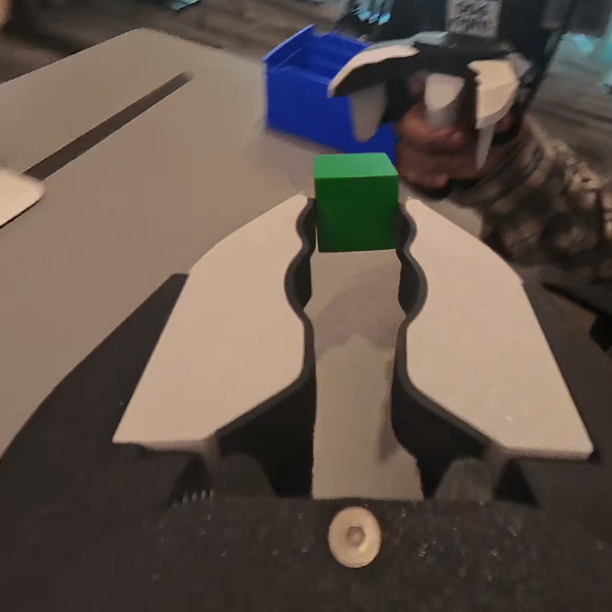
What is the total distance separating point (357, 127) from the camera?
0.961 ft

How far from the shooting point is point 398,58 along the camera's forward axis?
0.27 m

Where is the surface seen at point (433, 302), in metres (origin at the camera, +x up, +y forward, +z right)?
(0.001, 0.087, 0.026)

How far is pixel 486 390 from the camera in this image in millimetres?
71

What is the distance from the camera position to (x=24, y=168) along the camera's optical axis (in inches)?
19.90

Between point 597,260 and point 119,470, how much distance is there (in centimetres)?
48.2

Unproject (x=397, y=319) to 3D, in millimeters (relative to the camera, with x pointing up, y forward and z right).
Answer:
(-12, 440, 95)

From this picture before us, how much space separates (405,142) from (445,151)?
0.111ft

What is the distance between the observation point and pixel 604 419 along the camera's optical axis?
0.07 m

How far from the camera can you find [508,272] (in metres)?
0.09

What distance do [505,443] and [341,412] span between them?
0.31 meters

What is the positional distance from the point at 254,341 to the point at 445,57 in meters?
0.29

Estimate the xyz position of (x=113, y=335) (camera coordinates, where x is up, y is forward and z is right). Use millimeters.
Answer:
(-4, 86, -34)

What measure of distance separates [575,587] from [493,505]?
0.034 ft

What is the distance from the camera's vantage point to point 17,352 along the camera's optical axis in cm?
37.0

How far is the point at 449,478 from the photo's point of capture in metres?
0.06

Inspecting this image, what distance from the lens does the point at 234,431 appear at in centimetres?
7.0
